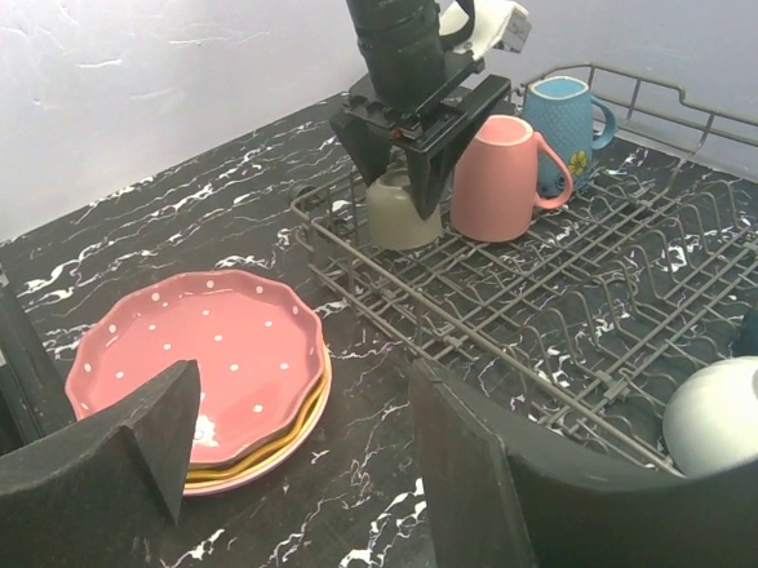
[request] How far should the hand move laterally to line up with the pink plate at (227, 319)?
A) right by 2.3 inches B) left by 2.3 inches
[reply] B
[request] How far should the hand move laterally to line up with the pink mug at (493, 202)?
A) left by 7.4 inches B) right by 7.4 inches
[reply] B
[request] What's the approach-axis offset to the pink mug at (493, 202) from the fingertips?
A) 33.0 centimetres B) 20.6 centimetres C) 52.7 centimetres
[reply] A
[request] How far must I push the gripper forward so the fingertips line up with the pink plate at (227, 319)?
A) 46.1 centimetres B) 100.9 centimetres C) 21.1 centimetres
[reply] C
